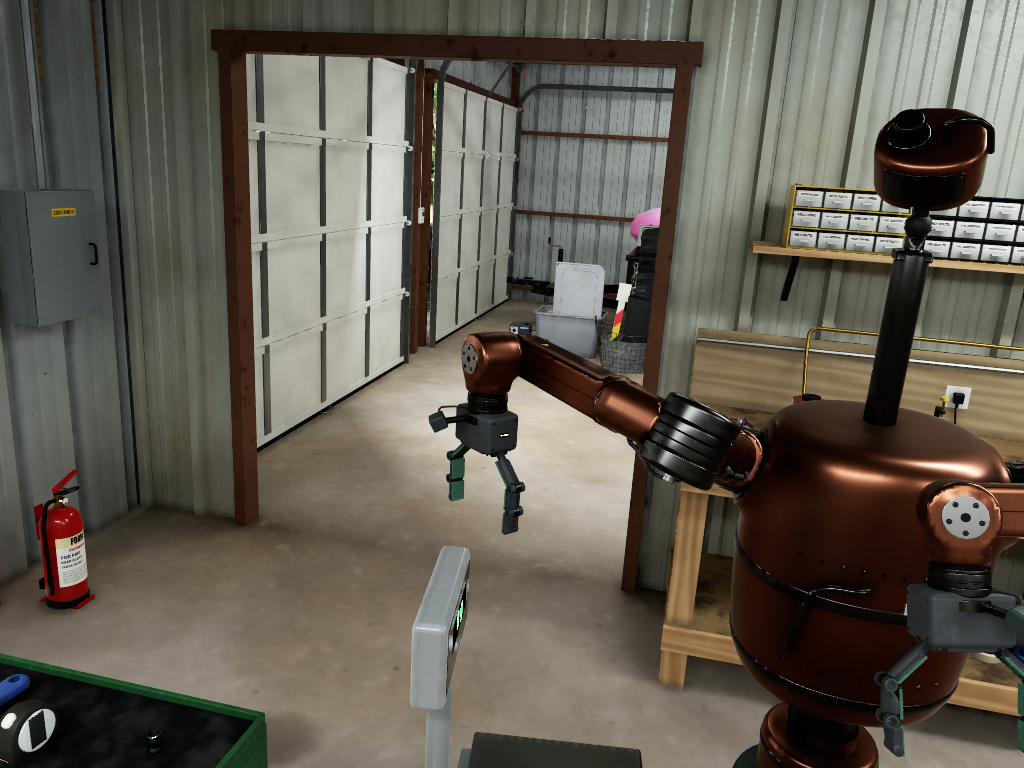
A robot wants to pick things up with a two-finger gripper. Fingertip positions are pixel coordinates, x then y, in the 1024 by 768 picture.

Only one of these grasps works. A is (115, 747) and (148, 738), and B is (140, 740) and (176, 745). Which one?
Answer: B

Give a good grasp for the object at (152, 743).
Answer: [[138, 751], [170, 743]]

